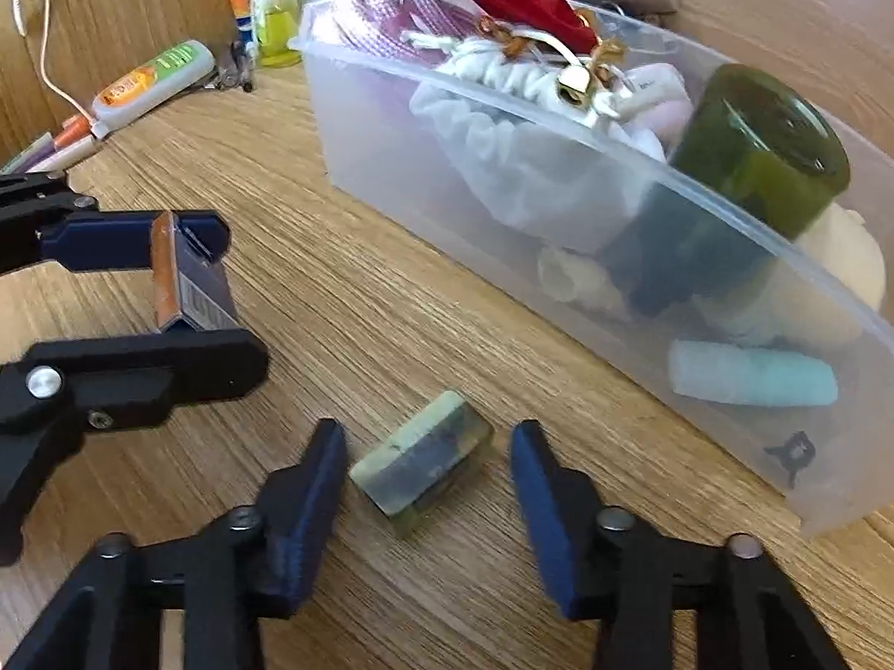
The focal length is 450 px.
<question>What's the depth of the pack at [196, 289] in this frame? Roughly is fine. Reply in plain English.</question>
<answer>Close to 10 cm.</answer>
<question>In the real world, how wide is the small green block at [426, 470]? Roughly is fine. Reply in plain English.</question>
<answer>It measures about 2 cm.</answer>
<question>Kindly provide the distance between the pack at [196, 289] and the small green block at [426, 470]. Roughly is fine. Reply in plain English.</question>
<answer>Just about 7 cm.</answer>
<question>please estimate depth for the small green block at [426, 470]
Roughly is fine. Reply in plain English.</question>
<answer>Roughly 10 cm.</answer>
